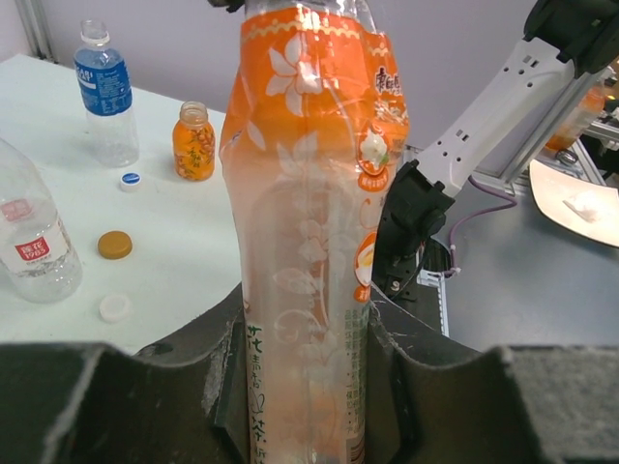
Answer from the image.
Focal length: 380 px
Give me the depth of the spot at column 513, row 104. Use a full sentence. The estimated depth of the spot at column 513, row 104 from the camera is 428 millimetres.
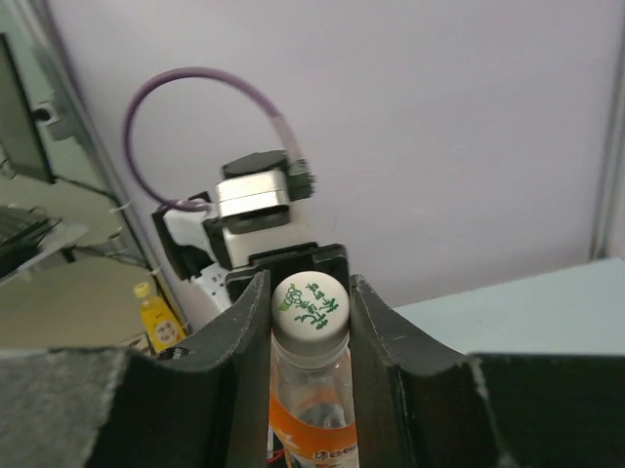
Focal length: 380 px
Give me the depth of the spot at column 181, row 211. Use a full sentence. The estimated depth of the spot at column 181, row 211 from the camera is 539 millimetres.
